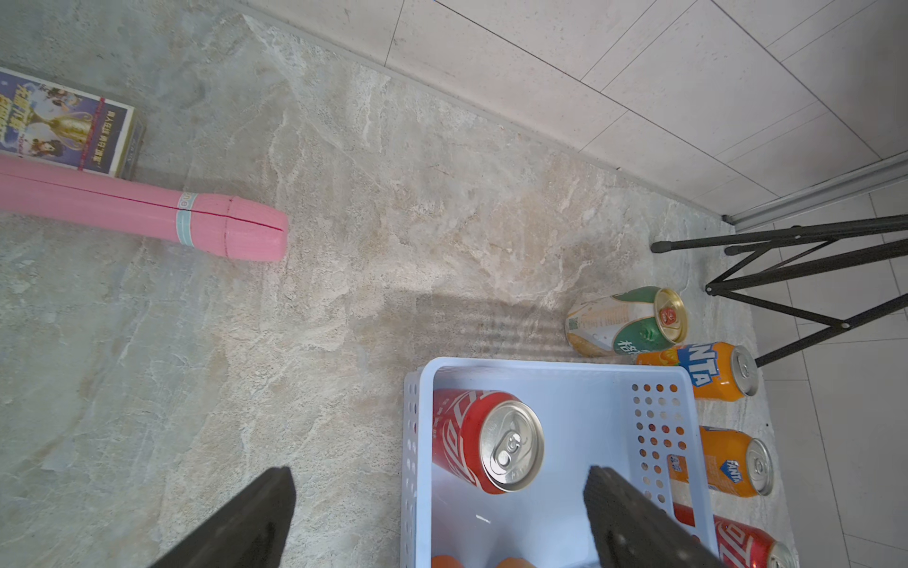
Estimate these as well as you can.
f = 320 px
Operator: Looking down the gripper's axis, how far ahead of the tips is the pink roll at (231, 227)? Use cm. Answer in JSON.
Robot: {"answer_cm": 16.2}
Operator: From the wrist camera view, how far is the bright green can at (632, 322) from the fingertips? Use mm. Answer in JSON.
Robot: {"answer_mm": 295}
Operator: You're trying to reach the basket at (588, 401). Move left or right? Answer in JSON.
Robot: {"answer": "right"}
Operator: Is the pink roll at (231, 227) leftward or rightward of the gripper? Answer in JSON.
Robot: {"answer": "left"}
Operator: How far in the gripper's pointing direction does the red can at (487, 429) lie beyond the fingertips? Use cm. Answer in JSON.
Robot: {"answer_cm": 8.6}
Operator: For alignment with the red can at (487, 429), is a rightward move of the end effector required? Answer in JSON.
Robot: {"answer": true}
